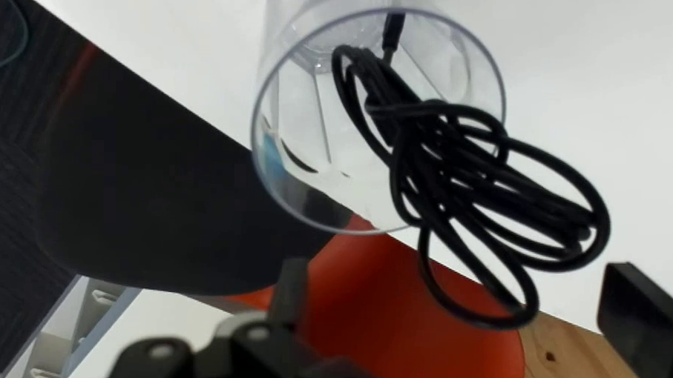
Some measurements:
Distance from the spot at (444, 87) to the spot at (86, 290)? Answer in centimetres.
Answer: I get 108 centimetres.
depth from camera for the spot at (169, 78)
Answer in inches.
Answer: Around 13 inches.
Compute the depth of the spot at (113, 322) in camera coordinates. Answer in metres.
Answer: I'd say 0.93 metres.
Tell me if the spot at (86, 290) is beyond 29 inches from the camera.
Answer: Yes.
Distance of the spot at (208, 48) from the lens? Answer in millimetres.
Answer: About 326 millimetres from the camera.
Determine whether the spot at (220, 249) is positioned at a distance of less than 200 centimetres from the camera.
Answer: Yes.
